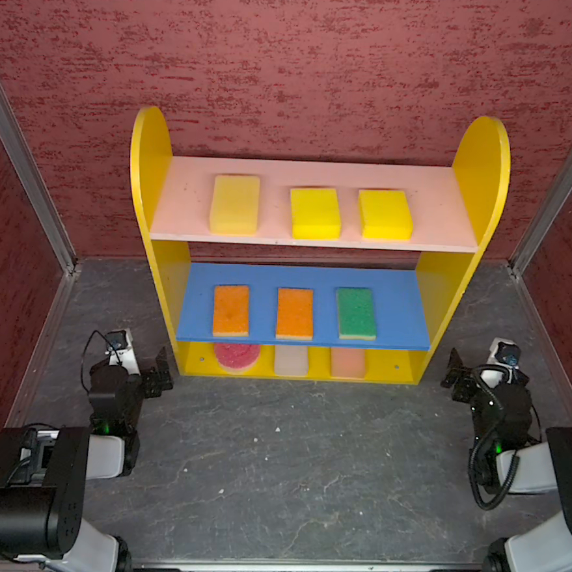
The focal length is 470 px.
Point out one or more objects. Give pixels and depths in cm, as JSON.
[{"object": "white sponge", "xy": [293, 362], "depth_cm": 100.1}, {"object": "pale yellow sponge", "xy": [233, 211], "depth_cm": 69.9}, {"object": "green yellow scouring sponge", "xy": [356, 307], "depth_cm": 93.8}, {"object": "orange sponge", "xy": [293, 320], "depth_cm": 91.4}, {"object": "round pink smiley sponge", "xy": [233, 355], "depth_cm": 99.7}, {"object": "peach orange sponge", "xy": [346, 363], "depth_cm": 100.0}]
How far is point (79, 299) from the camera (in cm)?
115.7
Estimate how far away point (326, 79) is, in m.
0.90
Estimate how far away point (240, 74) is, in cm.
89.0
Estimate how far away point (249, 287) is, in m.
0.96
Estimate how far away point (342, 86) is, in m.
0.91
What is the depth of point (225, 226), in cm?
69.5
